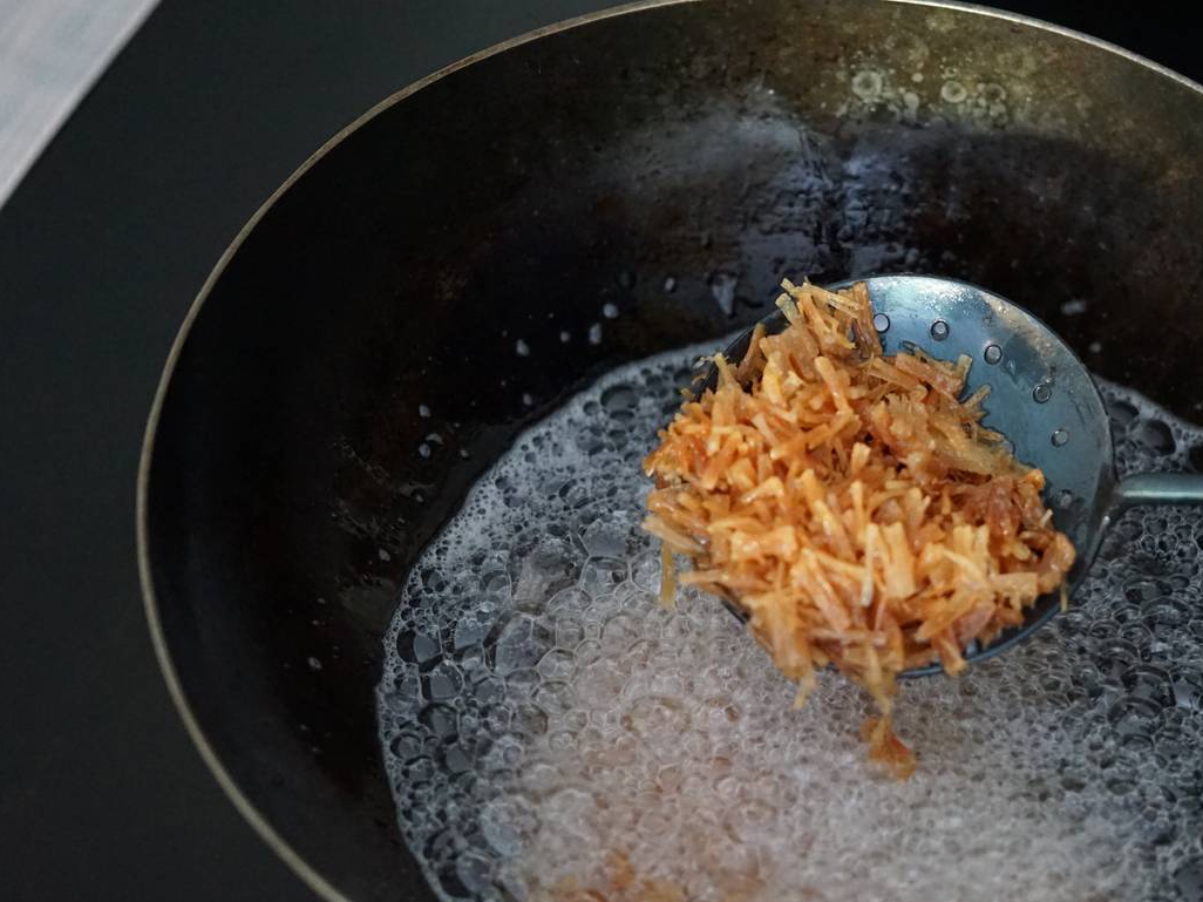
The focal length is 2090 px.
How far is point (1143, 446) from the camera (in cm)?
57.5
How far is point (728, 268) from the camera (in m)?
0.590
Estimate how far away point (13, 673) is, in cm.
55.5
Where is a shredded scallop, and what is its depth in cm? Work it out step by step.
Pixel: (851, 504)
Edges: (714, 368), (987, 642)
Size in the image = sqrt((987 - 714)**2 + (642 - 368)**2) = 387 px
Physical size ~ 9.0 cm
Distance = focal length * physical size / size in the image = 2090 * 9.0 / 387 = 48.6 cm
